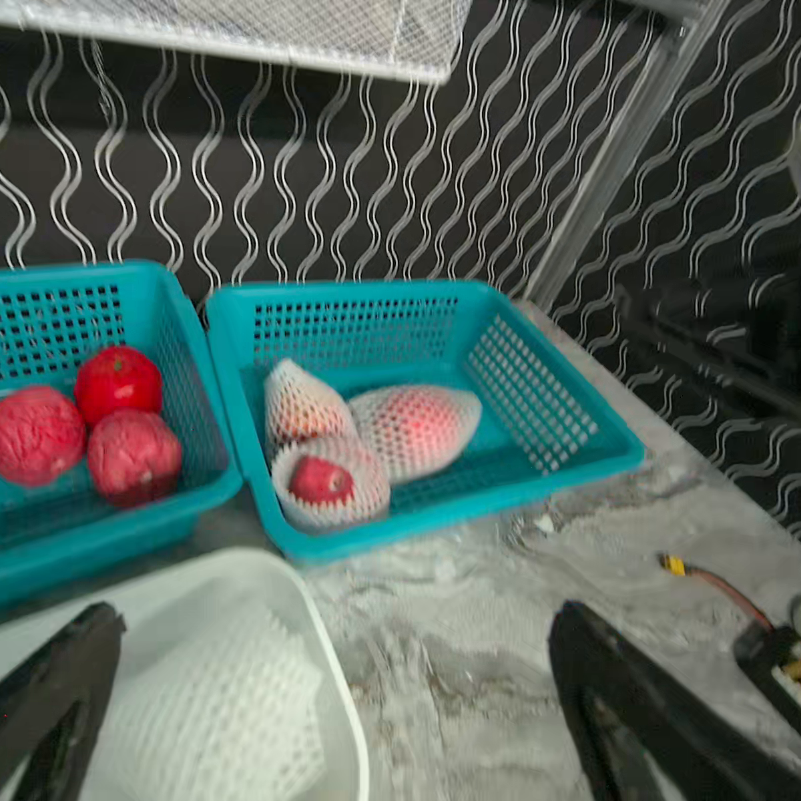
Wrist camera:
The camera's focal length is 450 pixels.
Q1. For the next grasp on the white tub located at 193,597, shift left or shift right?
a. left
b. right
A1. a. left

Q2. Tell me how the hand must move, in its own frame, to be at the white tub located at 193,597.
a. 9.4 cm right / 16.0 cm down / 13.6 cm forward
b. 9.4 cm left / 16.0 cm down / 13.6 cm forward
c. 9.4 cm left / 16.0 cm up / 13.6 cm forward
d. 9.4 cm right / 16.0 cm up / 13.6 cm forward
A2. b. 9.4 cm left / 16.0 cm down / 13.6 cm forward

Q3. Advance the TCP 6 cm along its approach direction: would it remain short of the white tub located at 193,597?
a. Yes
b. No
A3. a. Yes

